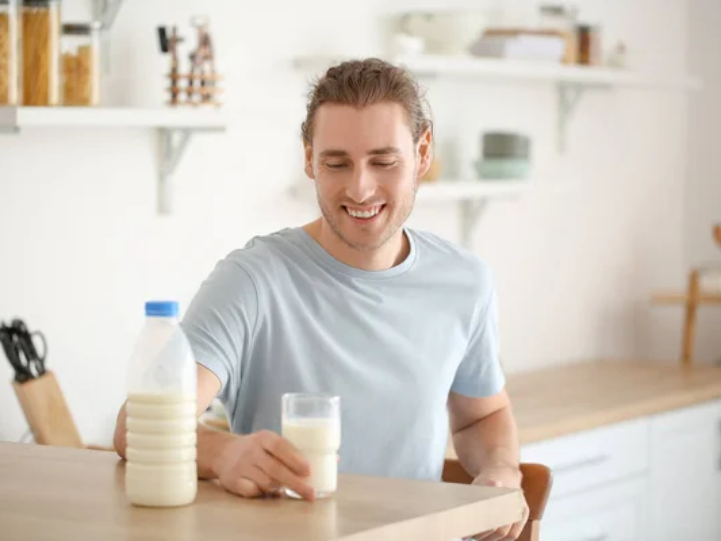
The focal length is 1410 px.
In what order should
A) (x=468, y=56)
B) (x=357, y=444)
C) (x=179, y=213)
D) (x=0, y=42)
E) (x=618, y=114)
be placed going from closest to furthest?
(x=357, y=444) < (x=0, y=42) < (x=179, y=213) < (x=468, y=56) < (x=618, y=114)

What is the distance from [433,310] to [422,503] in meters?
0.76

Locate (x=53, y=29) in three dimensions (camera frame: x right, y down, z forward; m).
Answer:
(-0.63, -0.50, 2.91)

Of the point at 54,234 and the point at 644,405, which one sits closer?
the point at 54,234

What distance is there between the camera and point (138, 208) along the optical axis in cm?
336

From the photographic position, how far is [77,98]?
301cm

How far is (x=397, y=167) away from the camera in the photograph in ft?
7.22

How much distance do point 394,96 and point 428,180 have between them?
6.06 feet

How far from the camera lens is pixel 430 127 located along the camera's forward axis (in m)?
2.38

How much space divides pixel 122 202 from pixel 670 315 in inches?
106

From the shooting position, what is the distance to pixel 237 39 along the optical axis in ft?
11.8

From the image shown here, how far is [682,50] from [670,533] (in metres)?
2.02

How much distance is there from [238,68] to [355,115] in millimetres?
1494

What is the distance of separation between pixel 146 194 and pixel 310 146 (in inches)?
46.2

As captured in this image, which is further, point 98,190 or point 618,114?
point 618,114

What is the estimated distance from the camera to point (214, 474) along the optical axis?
1837 millimetres

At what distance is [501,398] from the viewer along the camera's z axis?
2.57m

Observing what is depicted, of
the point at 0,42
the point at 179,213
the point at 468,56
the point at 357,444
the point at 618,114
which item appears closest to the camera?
the point at 357,444

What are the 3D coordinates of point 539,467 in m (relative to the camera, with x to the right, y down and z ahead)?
(0.30, 0.33, 2.40)

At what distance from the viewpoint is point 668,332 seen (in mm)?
5349

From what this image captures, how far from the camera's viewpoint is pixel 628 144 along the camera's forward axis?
514 centimetres

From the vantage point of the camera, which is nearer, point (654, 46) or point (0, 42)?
point (0, 42)

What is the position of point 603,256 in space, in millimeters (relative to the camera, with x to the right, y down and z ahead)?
(871, -51, 5070)
